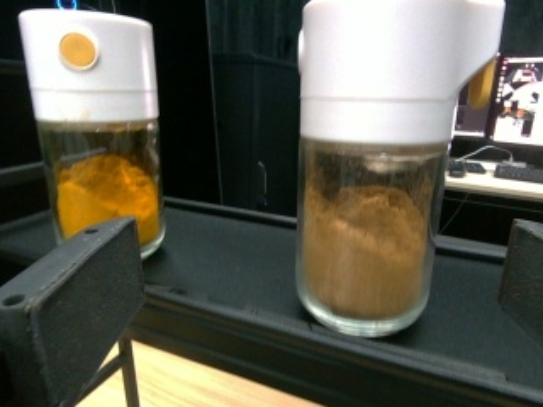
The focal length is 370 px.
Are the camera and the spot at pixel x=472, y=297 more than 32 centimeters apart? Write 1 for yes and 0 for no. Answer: 0
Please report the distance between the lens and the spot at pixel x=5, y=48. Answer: 102.0 centimeters.
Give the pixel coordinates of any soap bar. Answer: Can't see any soap bar.
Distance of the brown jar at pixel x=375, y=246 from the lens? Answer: 13.0 centimeters.
